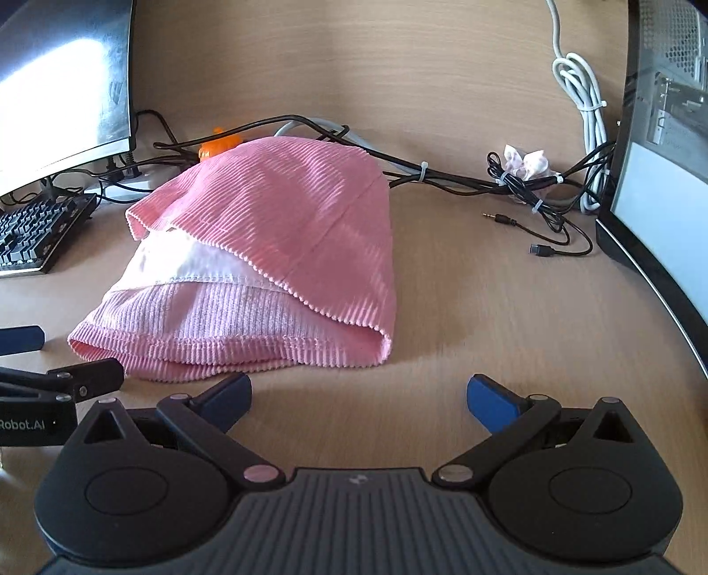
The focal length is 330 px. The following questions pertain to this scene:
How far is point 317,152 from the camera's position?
22.4cm

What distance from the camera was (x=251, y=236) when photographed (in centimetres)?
16.5

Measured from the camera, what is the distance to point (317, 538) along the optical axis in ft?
0.134

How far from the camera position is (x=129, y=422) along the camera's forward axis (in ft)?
0.213

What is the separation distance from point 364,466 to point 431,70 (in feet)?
1.192

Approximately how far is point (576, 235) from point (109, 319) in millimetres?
399

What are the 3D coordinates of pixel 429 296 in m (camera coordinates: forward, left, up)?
(0.209, -0.045, 0.003)

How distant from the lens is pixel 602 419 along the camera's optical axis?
67 mm

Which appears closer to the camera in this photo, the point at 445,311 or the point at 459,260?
the point at 445,311

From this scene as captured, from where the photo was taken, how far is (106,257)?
25.5 centimetres

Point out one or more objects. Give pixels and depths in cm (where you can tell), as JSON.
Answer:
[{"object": "loose audio plug", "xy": [498, 216], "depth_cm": 29.4}, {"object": "black cables", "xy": [443, 174]}]

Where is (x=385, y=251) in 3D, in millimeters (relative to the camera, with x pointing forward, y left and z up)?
(199, -16, 31)

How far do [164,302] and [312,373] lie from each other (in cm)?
8.9

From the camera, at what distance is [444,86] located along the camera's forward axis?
11.59 inches

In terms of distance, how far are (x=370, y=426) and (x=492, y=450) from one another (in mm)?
82

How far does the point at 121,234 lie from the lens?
292mm

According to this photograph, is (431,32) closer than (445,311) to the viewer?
No

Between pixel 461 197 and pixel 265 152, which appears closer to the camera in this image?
pixel 265 152
